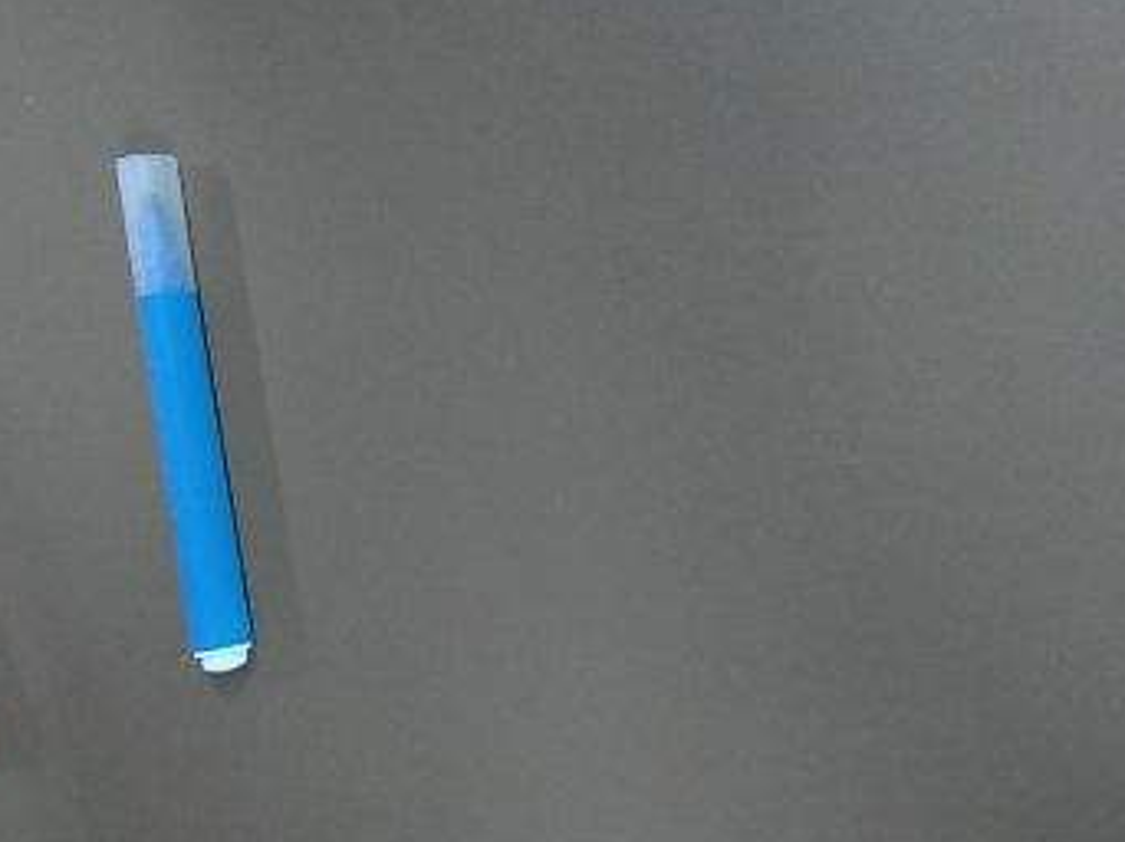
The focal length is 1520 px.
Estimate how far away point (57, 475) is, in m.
0.408
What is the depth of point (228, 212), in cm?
39.5
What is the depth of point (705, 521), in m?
0.377
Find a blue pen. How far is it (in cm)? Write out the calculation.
Pixel: (152, 198)
Edges: (146, 156), (226, 669)
Apparent size = √((226 − 146)² + (669 − 156)²) = 519 px
Real size ≈ 13.3 cm
Depth = focal length × real size ÷ apparent size = 1520 × 13.3 ÷ 519 = 39.0 cm
